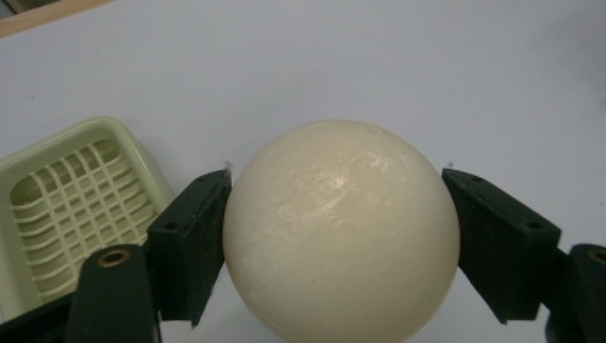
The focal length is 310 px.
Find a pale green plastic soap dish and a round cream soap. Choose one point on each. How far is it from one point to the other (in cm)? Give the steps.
Pale green plastic soap dish: pixel (85, 195), depth ≈ 18.6 cm
Round cream soap: pixel (342, 227), depth ≈ 7.3 cm
Gap across the image ≈ 14.1 cm
Depth gap = 18.6 − 7.3 = 11.3 cm
Distance = √(gap across the image² + depth gap²) = √(14.1² + 11.3²) = 18.1 cm
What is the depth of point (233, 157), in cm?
21.8
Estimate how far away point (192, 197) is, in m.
0.080
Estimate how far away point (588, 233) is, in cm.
19.2
